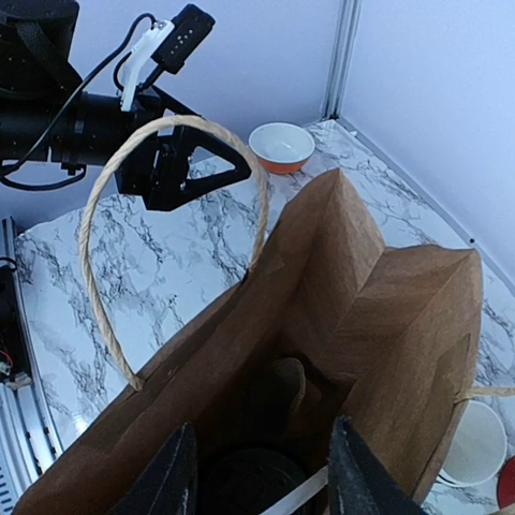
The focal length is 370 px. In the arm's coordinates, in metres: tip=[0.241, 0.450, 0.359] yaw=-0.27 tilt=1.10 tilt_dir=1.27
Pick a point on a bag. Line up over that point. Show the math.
Bag: pixel (378, 321)
Where the gripper would land: (247, 482)
Offset right in the image ≈ 0.095 m
Offset up in the image ≈ 0.102 m
Image right, in the arm's axes = (cos(yaw), sin(yaw)) = (cos(-0.27), sin(-0.27)) = (0.964, -0.267)
Image up, in the arm's axes = (-sin(yaw), cos(yaw)) = (0.267, 0.964)
Move = offset right · image right + offset up · image up = 0.095 · (0.964, -0.267) + 0.102 · (0.267, 0.964) = (0.119, 0.073) m
Target = tip + move = (0.241, 0.450) + (0.119, 0.073) = (0.360, 0.523) m
Distance to move = √(0.119² + 0.073²) = 0.140 m
Lined up before moving (within 0.02 m)? 0.140 ≥ 0.02, so no
